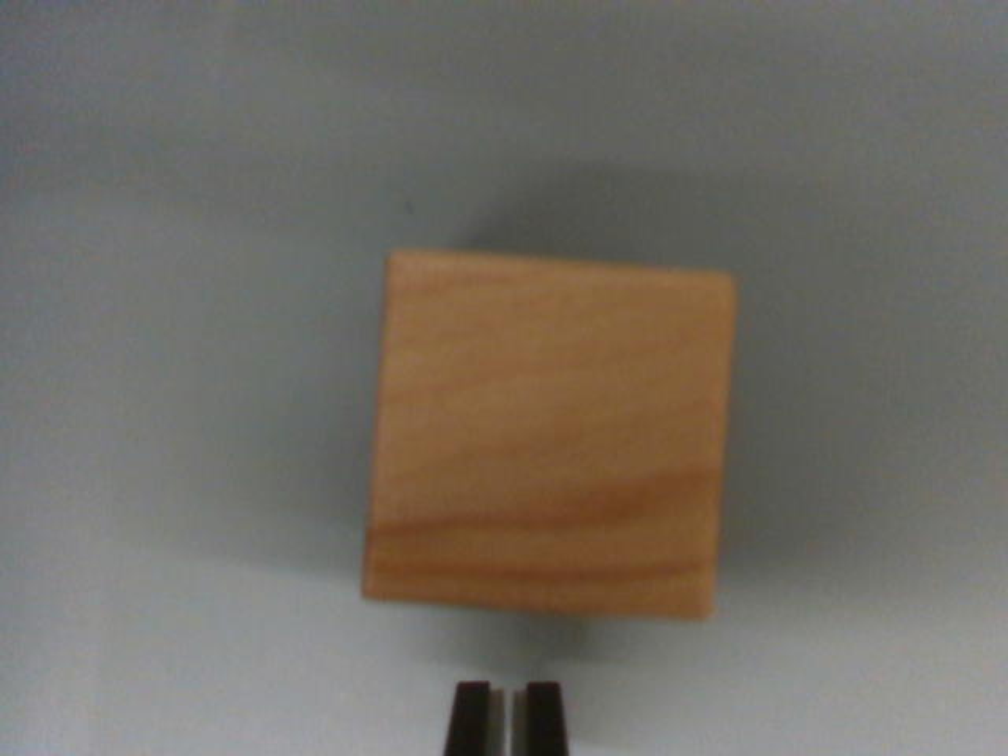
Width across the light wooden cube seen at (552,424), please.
4.3 centimeters
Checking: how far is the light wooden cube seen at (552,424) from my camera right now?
11.8 centimeters
